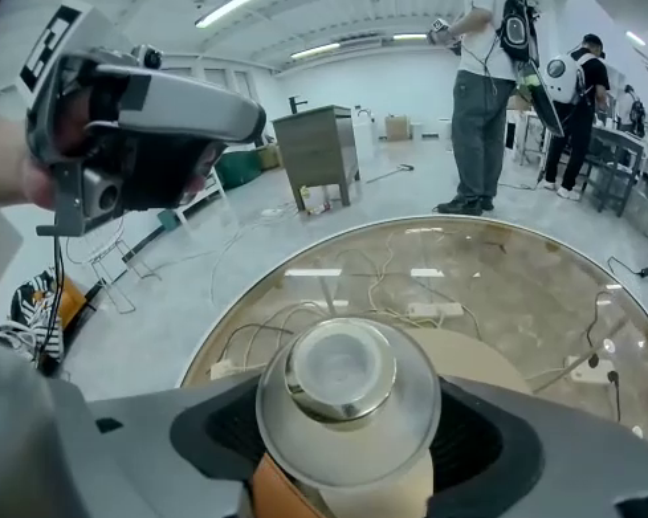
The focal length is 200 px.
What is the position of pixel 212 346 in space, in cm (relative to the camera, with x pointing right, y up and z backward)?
(-15.6, -11.7, -25.0)

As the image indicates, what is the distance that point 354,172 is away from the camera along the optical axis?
2.01 metres

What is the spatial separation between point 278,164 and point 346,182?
3.53 metres

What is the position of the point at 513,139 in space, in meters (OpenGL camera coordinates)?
(2.962, 2.039, -2.193)

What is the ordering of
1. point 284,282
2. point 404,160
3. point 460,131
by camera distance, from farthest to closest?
point 404,160
point 460,131
point 284,282

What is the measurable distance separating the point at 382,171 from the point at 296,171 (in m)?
1.31

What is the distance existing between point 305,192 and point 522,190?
2054 mm

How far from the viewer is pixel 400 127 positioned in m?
4.91

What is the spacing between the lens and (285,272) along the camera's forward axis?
34.2cm

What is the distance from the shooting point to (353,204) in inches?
66.40

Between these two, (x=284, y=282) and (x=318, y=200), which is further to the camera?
(x=318, y=200)

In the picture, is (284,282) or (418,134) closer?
(284,282)

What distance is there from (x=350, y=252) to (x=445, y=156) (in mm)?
3280

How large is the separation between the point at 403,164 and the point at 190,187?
288.3 centimetres

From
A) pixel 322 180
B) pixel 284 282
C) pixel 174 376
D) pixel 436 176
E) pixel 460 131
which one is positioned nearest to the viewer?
pixel 284 282

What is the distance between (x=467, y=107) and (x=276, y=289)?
138.7cm

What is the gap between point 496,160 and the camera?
3.251 ft

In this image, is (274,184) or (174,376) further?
(274,184)

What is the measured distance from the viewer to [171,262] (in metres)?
1.72

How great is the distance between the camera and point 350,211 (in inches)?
62.35

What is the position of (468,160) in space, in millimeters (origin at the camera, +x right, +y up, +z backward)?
(838, 608, -969)

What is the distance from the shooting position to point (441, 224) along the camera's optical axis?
337 millimetres

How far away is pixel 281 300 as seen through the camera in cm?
33.5
